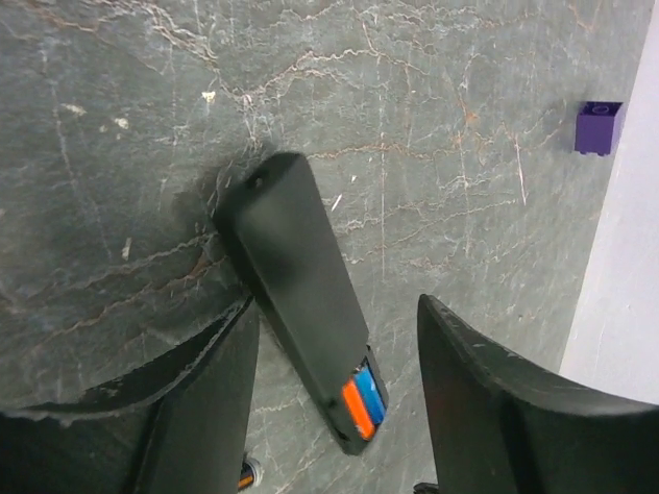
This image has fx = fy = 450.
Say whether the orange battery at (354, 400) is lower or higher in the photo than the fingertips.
Lower

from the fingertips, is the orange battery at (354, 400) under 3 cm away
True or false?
False

